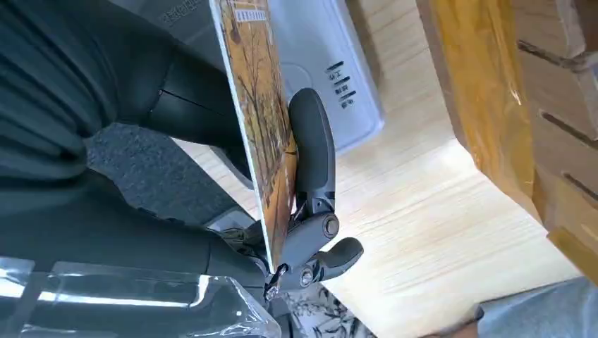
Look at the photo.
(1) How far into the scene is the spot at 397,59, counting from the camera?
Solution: Approximately 16.6 cm.
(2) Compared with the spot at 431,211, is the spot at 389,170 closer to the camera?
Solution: Yes.
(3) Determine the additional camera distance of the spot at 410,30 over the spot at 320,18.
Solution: Approximately 3.4 cm.
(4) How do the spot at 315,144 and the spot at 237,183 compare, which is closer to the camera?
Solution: The spot at 315,144.
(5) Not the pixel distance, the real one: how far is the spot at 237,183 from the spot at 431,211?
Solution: Approximately 16.6 cm.
